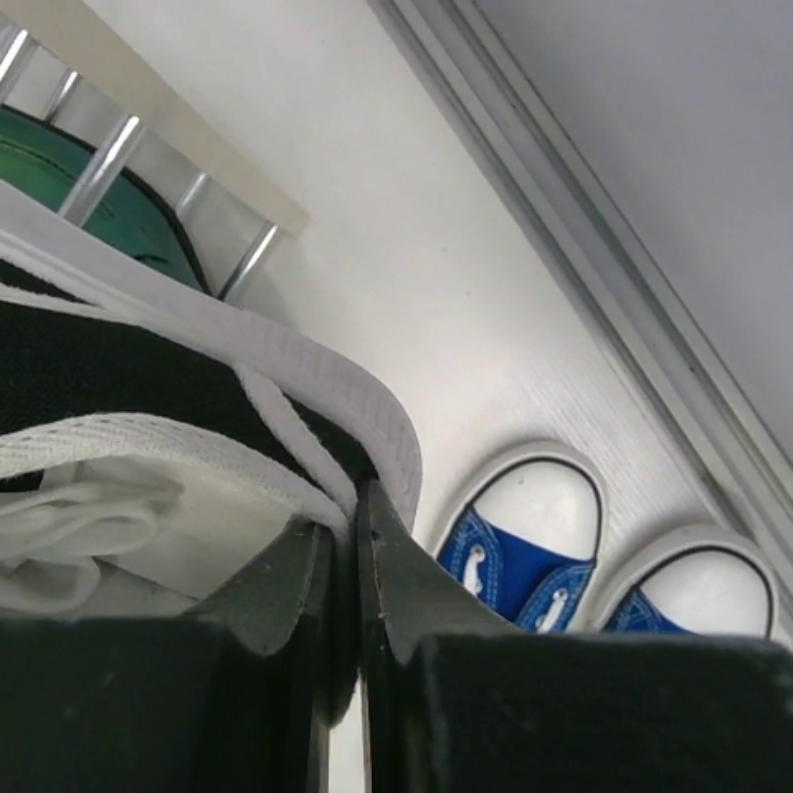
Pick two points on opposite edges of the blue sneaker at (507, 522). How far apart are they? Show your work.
True size ≈ 8.3 cm
Edges: (456, 501), (596, 560)
Size in the image = √((596 - 456)² + (560 - 501)²) = 152 px
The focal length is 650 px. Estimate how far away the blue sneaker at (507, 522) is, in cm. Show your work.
Depth = focal length · true size / size in the image = 650 · 8.3 / 152 = 35.5 cm
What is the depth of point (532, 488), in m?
0.356
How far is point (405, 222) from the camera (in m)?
0.407
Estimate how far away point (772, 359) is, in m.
0.324
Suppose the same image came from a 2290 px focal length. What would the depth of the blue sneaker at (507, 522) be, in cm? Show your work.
Depth = focal length · true size / size in the image = 2290 · 8.3 / 152 = 125.0 cm
